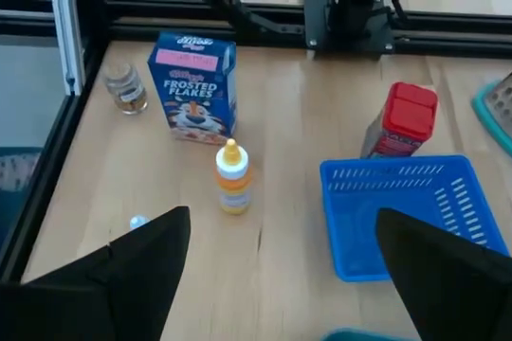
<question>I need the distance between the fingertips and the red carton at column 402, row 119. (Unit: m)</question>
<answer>It's 0.239 m.</answer>
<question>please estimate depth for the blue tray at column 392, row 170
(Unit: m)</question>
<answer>Looks like 0.319 m.</answer>
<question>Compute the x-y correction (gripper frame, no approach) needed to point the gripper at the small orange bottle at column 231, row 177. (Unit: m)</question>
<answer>Move the gripper 0.033 m to the left and 0.042 m down.</answer>
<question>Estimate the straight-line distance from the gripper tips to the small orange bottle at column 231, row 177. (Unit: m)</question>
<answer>roughly 0.154 m</answer>
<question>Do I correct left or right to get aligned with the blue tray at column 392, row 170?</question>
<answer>The answer is right.</answer>
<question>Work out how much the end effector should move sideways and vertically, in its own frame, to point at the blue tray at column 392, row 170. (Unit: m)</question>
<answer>The sideways and vertical offset from the gripper's axis to the blue tray at column 392, row 170 is 0.129 m to the right and 0.058 m down.</answer>
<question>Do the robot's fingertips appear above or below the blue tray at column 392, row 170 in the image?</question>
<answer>The robot's fingertips appear below the blue tray at column 392, row 170 in the image.</answer>
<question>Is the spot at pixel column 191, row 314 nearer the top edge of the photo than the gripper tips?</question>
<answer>No.</answer>
